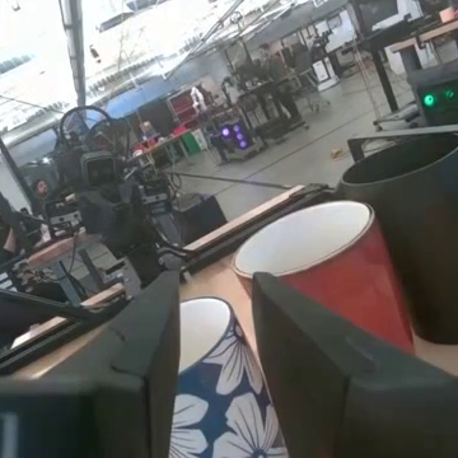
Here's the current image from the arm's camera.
1. The floral mug located at (225, 421) closer than 9 cm to the fingertips? Write 1 for yes and 0 for no.
0
